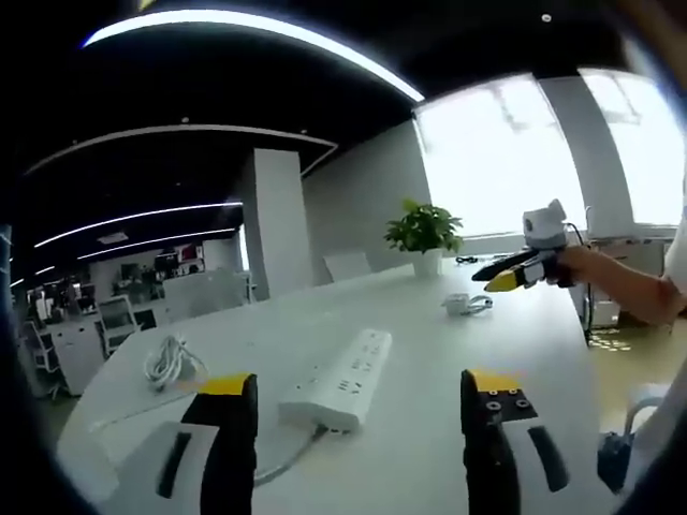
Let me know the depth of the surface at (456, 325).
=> It's about 37.8cm away.
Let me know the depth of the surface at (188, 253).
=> It's about 382.2cm away.
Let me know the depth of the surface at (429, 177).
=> It's about 226.4cm away.
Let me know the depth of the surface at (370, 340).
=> It's about 31.6cm away.
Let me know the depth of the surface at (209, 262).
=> It's about 409.3cm away.
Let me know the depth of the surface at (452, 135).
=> It's about 197.9cm away.
